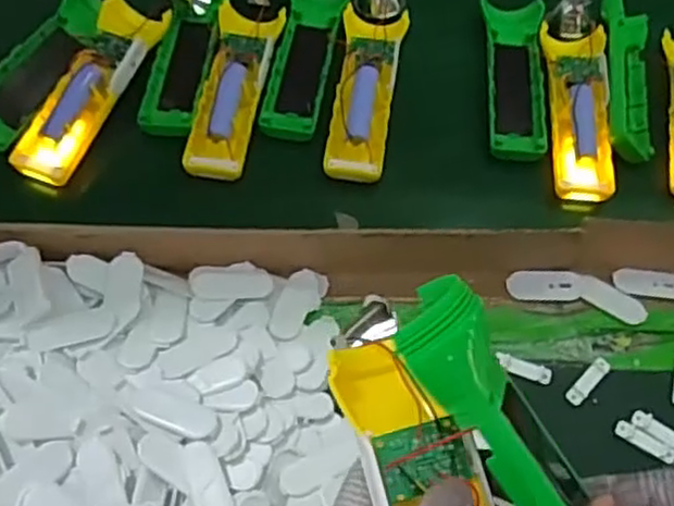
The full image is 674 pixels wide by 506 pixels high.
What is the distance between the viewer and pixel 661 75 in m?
0.601

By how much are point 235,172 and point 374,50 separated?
0.149 metres

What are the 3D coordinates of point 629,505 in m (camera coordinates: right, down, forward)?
(0.108, 0.093, 0.266)

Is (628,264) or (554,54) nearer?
(628,264)

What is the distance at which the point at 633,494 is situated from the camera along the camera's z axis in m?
0.266

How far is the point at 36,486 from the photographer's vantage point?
1.237ft

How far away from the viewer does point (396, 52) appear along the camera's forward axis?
1.892 ft

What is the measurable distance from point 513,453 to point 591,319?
9.44 inches

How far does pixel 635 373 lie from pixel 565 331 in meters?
0.051

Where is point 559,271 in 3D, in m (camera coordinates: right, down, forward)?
(0.149, 0.012, 0.489)

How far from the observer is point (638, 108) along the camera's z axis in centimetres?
58.8

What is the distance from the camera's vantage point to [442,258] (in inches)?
18.42

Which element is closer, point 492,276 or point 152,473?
point 152,473

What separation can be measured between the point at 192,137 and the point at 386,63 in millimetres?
160

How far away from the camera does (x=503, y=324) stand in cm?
47.7

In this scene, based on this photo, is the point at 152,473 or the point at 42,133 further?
the point at 42,133

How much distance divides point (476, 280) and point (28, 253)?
0.279 metres

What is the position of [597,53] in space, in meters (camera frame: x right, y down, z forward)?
(0.210, -0.161, 0.586)

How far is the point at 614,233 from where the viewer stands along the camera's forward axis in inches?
18.23

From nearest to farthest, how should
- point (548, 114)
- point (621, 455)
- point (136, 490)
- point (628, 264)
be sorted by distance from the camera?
point (136, 490) < point (621, 455) < point (628, 264) < point (548, 114)

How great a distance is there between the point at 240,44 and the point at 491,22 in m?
0.214

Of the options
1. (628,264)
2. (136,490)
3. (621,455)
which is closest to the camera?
(136,490)

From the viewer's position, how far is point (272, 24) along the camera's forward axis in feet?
1.948
